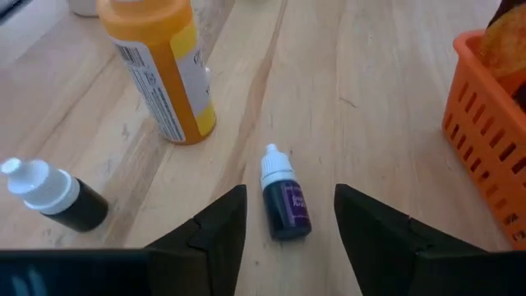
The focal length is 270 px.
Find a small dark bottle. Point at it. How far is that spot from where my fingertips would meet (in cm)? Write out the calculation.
Where the fingertips would meet: at (290, 194), depth ≈ 10.9 cm
Small dark bottle: at (284, 205), depth ≈ 12.1 cm
Ahead = object depth - fingertip depth = 12.1 - 10.9 = 1.2 cm
Right of the fingertips ≈ -0.1 cm
Down from the fingertips ≈ 0.7 cm
Straight-line distance = √(ahead² + right² + down²) = √(1.2² + (-0.1)² + 0.7²) = 1.4 cm
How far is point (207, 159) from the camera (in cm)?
15.0
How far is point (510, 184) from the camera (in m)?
0.11
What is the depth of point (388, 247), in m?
0.07
